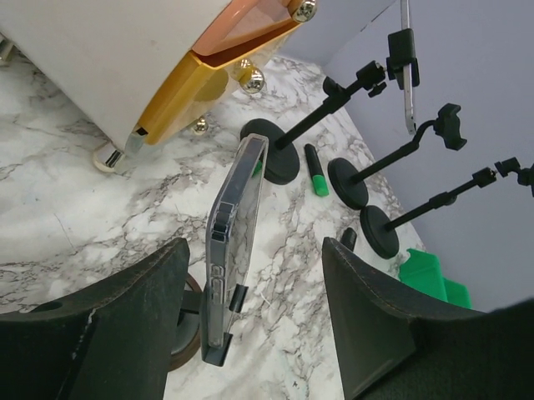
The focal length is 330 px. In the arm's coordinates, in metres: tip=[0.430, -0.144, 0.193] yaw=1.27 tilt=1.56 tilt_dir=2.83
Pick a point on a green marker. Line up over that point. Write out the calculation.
Green marker: at (316, 180)
Spot straight below the gripper: (234, 258)
Gap right in the image ≈ 0.246 m
Gap up in the image ≈ 0.303 m
Image right, in the arm's axes = (cos(yaw), sin(yaw)) = (cos(1.27), sin(1.27)) = (0.296, 0.955)
Image up, in the arm's axes = (-sin(yaw), cos(yaw)) = (-0.955, 0.296)
Move = gap right × image right + gap up × image up = 0.246 × (0.296, 0.955) + 0.303 × (-0.955, 0.296) = (-0.217, 0.325) m
Target = tip + move = (0.430, -0.144) + (-0.217, 0.325) = (0.213, 0.181) m
Distance to move = √((-0.217)² + 0.325²) = 0.391 m
Lined up already (within 0.02 m)? 0.391 ≥ 0.02, so no
